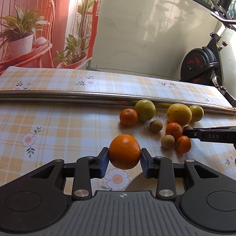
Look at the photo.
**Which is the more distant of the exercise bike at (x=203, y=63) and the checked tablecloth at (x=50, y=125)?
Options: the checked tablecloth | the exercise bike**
the exercise bike

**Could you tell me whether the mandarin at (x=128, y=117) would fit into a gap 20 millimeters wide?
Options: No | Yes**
No

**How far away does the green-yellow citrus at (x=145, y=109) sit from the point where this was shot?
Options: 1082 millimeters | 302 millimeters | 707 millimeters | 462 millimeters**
302 millimeters

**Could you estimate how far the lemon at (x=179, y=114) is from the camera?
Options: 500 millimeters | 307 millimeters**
307 millimeters

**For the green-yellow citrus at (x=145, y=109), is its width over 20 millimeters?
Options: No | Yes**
Yes

